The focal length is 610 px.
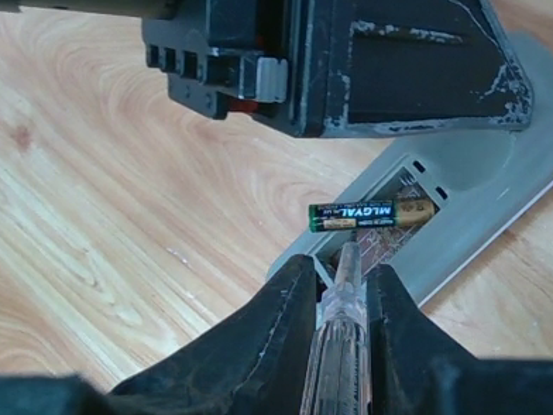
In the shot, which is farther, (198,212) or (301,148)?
(198,212)

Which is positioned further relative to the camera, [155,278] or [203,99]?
[155,278]

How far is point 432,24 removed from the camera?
0.482 feet

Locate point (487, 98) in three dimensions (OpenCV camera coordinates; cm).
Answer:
(5.9, -3.1, 16.2)

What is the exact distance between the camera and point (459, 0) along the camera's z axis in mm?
148

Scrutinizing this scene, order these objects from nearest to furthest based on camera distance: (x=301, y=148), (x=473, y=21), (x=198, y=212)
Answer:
(x=473, y=21), (x=301, y=148), (x=198, y=212)

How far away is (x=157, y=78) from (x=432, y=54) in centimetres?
18.0

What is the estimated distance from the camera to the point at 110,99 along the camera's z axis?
31.7 centimetres

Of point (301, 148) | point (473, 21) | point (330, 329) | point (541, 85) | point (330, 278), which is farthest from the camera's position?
point (301, 148)

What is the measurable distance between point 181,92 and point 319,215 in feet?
0.20

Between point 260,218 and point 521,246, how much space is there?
0.11 m

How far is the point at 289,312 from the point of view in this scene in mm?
106

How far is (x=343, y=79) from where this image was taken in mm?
128

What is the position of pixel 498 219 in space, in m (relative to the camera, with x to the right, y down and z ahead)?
(0.071, 0.004, 0.185)

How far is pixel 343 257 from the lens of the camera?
19.9 cm

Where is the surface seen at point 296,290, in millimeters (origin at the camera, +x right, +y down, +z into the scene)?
(4, 16, 118)

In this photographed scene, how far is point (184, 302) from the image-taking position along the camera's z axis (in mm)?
276

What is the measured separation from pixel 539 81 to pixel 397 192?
58 millimetres

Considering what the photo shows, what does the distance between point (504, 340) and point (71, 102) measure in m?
0.25

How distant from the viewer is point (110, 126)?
315mm

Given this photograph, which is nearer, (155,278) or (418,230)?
(418,230)

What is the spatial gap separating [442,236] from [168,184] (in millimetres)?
143

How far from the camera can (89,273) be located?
311 millimetres
